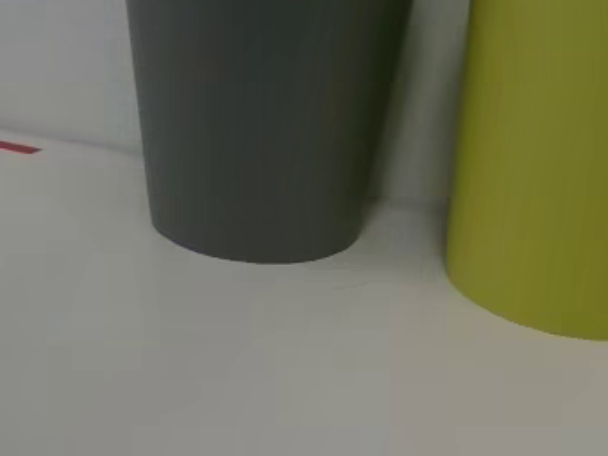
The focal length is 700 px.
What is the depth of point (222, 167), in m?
0.44
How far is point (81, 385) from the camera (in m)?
0.33
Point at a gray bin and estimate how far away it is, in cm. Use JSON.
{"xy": [267, 47], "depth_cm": 39.6}
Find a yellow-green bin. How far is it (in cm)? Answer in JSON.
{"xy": [607, 102], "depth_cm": 36.0}
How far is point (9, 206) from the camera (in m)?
0.50
